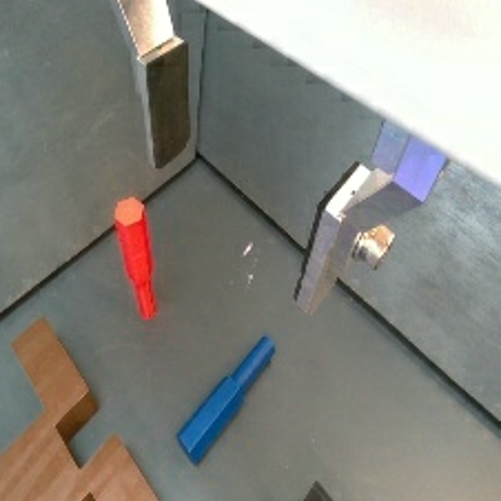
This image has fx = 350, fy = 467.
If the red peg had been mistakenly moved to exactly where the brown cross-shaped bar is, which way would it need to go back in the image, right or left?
right
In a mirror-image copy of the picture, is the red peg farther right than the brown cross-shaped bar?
no
